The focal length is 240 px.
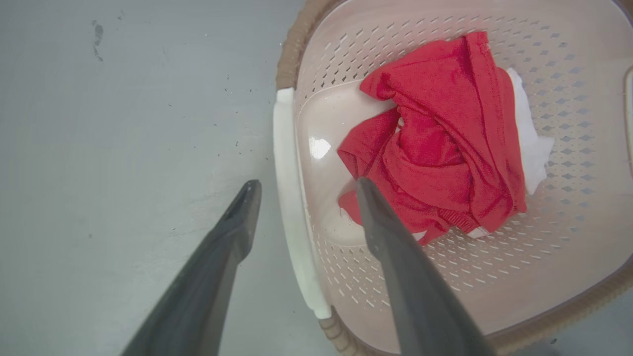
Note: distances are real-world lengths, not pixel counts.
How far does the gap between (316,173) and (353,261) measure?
106 millimetres

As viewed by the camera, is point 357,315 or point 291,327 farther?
point 291,327

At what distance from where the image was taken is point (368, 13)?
16.3cm

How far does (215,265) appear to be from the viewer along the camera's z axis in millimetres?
68

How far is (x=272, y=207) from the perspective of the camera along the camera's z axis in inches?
11.17

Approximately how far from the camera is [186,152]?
28.7 centimetres

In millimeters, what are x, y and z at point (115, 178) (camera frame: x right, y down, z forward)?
(-235, 9, 279)

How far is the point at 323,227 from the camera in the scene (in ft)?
0.94

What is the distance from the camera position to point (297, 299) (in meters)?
0.30

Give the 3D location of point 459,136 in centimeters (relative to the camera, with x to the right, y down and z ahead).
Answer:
(13.9, -3.2, 23.0)

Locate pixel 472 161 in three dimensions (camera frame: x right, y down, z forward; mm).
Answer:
(153, -9, 232)

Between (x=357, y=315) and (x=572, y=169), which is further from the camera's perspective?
(x=572, y=169)

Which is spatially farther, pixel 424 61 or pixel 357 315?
pixel 424 61

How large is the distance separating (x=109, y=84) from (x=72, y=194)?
0.14 meters

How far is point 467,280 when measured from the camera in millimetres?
216

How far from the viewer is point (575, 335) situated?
350 mm

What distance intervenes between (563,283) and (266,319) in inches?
11.94

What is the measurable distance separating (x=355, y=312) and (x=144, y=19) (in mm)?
375

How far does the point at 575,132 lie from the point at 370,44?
0.754 ft

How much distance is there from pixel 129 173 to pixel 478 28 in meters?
0.39

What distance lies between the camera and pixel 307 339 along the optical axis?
0.999ft
